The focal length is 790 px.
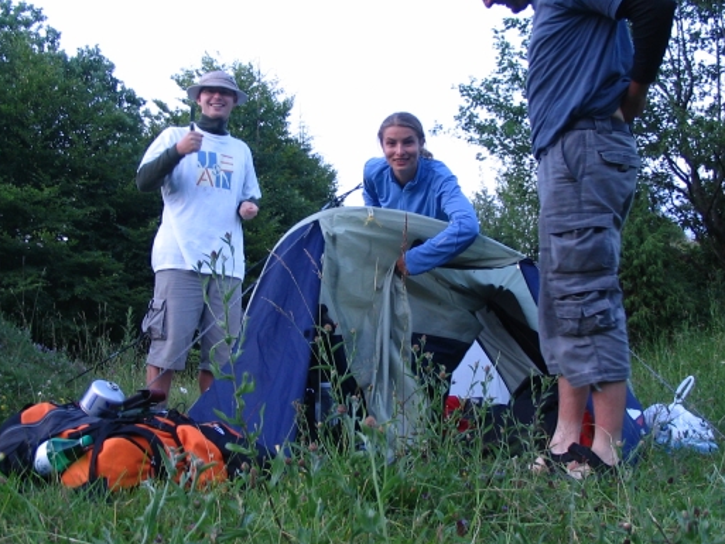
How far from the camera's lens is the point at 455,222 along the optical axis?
3.04m

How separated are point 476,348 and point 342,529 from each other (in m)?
2.35

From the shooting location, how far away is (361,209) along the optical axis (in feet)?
10.1

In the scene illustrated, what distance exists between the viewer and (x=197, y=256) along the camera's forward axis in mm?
3768

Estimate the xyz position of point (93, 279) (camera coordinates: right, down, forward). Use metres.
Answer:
(-4.53, 0.12, 13.38)

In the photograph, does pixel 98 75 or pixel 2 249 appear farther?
pixel 98 75

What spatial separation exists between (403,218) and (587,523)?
61.5 inches

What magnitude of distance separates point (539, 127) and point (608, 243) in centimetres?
46

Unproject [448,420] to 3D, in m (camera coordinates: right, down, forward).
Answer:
(0.23, 0.40, 2.14)

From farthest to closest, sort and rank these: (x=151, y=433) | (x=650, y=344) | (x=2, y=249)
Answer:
(x=2, y=249) > (x=650, y=344) > (x=151, y=433)

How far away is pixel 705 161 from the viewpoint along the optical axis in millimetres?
10245

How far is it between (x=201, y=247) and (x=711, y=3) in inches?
371

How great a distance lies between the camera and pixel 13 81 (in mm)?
14497

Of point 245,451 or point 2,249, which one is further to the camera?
point 2,249

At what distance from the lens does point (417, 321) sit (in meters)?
3.34

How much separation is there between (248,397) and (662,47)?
6.10ft

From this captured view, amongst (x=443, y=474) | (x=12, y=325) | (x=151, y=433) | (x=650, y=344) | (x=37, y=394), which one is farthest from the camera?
(x=650, y=344)

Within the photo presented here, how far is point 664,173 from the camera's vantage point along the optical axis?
10702 mm

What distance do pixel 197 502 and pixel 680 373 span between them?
4029 mm

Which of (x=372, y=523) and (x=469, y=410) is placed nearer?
(x=372, y=523)

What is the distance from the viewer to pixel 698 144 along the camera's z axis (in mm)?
9971

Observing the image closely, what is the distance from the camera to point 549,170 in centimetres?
248

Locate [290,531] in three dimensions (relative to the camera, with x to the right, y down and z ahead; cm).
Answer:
(-15, 56, 171)
